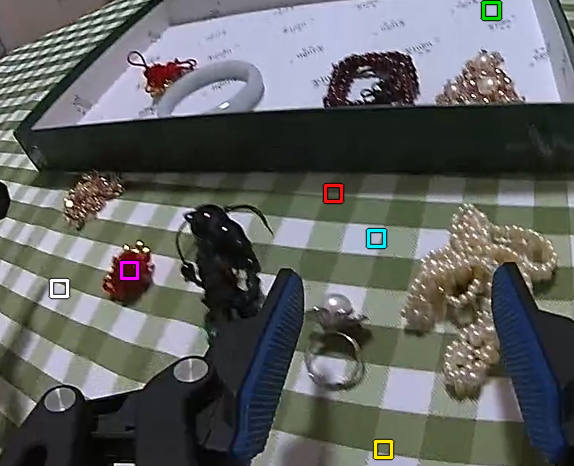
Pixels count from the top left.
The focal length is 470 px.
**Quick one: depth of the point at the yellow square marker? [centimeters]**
12.5 cm

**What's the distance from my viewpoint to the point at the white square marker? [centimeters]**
21.2 cm

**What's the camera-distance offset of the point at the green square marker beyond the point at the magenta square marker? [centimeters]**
7.9 cm

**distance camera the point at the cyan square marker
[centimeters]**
17.6 cm

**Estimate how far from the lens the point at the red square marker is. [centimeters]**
19.9 cm

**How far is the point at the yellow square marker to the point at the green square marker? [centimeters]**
28.2 cm

